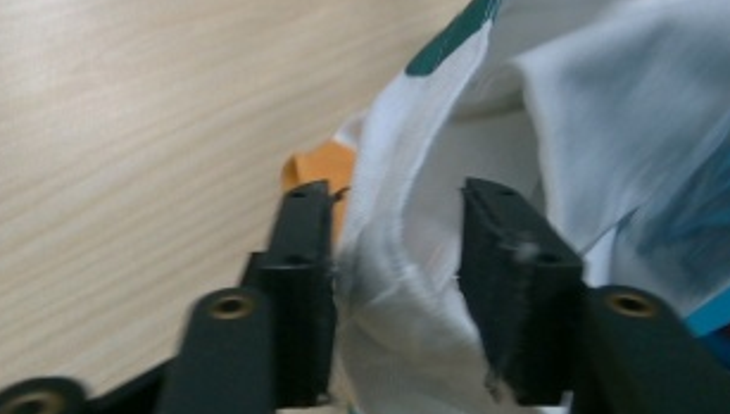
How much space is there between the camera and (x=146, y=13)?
0.286 m

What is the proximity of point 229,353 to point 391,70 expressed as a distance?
231 millimetres

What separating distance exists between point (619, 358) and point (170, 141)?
21.6cm

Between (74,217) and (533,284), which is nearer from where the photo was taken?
(533,284)

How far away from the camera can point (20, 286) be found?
191 mm

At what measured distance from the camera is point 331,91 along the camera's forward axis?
26.0cm

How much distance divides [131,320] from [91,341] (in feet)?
0.048

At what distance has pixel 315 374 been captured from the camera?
0.078 metres

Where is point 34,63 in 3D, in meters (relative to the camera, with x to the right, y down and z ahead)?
(-0.170, -0.074, 0.257)

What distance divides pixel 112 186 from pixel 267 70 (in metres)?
0.097

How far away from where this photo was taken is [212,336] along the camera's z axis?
64 mm

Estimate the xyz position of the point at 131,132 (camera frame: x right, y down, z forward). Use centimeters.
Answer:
(-10.8, -3.5, 23.6)

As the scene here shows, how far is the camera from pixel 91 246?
0.202 metres

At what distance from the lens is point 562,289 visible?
74mm

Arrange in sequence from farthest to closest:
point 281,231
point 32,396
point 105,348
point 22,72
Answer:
point 22,72, point 105,348, point 281,231, point 32,396

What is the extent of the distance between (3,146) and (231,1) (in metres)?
0.144

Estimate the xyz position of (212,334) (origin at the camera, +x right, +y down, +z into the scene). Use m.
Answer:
(-0.019, 0.016, 0.064)

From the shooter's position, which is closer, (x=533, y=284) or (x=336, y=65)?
(x=533, y=284)

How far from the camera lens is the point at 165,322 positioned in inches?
7.36

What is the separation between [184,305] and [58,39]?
6.98 inches

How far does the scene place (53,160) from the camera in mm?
224

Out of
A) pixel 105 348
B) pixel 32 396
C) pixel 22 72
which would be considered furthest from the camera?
pixel 22 72
